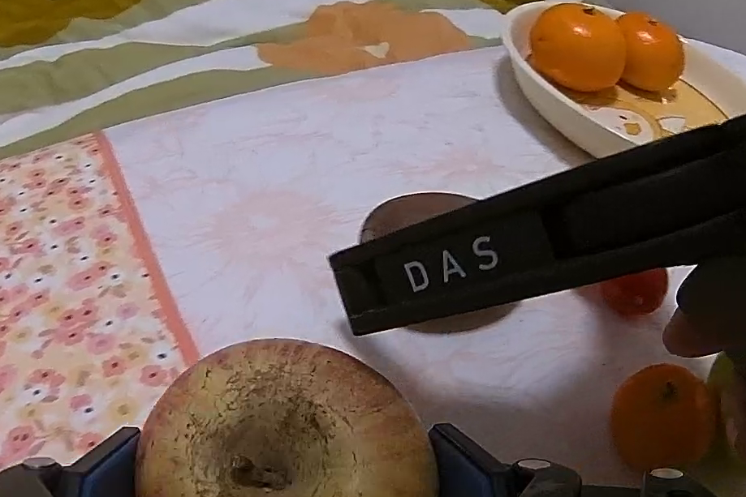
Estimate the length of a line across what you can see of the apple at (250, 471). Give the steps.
True size ≈ 6.4 cm
Endpoints: (135, 471), (436, 471)
Size in the image = 436 − 135 = 301 px
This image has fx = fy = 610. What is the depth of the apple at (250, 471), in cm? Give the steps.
Distance = focal length × true size ÷ size in the image = 610 × 6.4 ÷ 301 = 13.0 cm
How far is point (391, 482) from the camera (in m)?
0.119
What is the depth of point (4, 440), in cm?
18.7
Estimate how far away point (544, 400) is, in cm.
20.1
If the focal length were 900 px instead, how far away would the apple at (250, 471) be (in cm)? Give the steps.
Distance = focal length × true size ÷ size in the image = 900 × 6.4 ÷ 301 = 19.1 cm
